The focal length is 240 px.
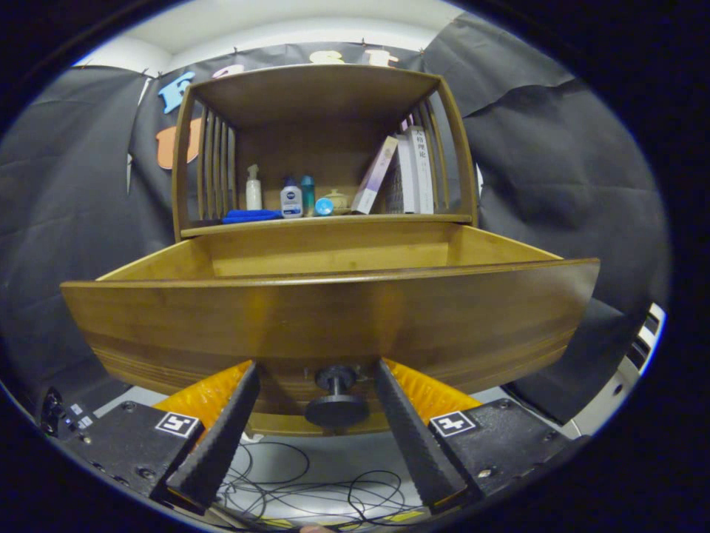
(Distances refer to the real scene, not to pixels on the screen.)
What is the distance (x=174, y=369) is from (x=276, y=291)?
13.0 centimetres

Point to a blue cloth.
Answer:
[251, 217]

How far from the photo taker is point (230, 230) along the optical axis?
351mm

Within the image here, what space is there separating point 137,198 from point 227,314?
1256mm

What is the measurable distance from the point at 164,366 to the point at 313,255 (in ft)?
1.13

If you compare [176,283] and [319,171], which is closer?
[176,283]

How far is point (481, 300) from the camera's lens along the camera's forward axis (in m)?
0.15

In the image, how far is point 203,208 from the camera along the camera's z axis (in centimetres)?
42.1

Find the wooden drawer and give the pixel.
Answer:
(329, 311)

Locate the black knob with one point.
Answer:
(336, 400)

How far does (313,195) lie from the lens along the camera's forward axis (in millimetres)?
660

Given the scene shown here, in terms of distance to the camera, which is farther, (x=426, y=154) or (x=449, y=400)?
(x=426, y=154)

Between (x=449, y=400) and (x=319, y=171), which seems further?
(x=319, y=171)

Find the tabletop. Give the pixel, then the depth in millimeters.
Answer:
[351,219], 380 millimeters

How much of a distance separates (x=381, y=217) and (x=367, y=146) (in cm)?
43.8

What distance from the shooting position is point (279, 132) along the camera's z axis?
603 mm

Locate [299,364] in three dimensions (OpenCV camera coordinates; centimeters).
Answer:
(-3.5, 7.5, 14.4)

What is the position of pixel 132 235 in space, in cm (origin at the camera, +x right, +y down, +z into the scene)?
(-105.2, -18.1, 75.3)

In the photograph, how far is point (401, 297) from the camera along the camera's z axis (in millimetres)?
136

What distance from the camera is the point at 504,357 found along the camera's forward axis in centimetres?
17.5

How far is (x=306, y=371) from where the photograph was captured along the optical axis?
0.480ft
